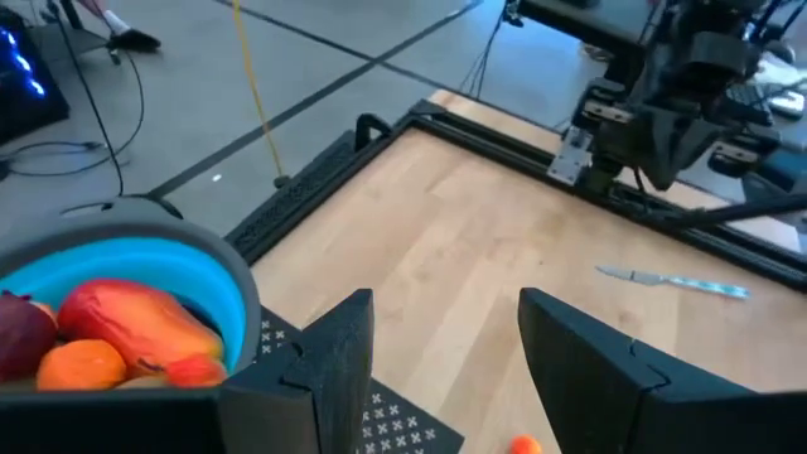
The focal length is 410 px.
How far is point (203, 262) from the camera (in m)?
0.305
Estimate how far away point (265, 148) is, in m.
2.105
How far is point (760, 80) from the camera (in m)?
0.980
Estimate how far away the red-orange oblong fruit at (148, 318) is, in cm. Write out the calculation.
Real size ≈ 4.9 cm
Edges: (125, 358), (164, 292)
Size in the image = √((164 − 125)² + (358 − 292)²) = 77 px
Distance from the camera = focal length × real size / size in the image = 410 × 4.9 / 77 = 26.1 cm
